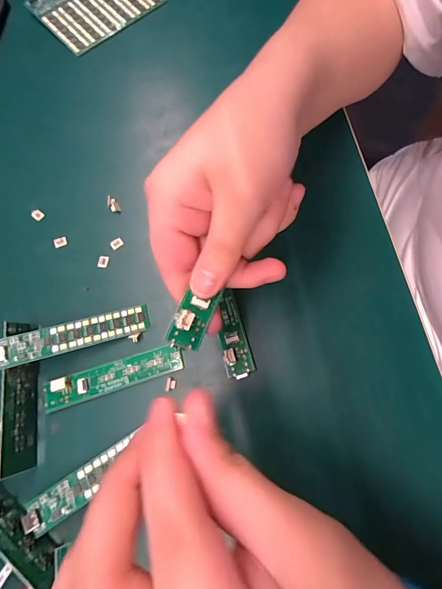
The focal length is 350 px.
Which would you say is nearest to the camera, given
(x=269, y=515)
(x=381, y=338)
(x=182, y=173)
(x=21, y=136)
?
(x=269, y=515)

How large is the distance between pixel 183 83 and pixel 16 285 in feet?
0.694

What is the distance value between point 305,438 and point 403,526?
64 millimetres

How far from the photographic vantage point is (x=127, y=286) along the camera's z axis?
0.252 metres

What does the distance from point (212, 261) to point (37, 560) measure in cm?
17.5

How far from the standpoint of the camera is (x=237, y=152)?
150 mm

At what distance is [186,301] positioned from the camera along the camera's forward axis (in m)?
0.177

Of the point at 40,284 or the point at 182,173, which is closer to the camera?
the point at 182,173

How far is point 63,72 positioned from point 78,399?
0.903ft

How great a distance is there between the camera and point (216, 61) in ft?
0.972

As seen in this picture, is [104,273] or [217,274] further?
[104,273]

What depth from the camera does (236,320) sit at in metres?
0.235

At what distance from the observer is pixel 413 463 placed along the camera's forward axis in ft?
0.681

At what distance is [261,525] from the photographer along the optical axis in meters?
0.120

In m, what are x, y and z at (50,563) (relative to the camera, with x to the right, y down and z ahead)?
(-0.081, 0.129, 0.212)

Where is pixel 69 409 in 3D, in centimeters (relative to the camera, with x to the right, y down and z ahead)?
(-8.7, 6.4, 23.8)

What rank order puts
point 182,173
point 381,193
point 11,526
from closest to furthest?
1. point 182,173
2. point 11,526
3. point 381,193

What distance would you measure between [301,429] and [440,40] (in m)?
0.297

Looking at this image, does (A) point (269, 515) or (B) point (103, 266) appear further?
(B) point (103, 266)

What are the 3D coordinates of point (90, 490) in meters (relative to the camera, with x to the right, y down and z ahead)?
(-0.067, 0.102, 0.222)

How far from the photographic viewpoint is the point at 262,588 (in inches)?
4.34

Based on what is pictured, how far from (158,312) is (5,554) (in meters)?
0.135

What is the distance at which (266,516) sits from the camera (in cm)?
12.1
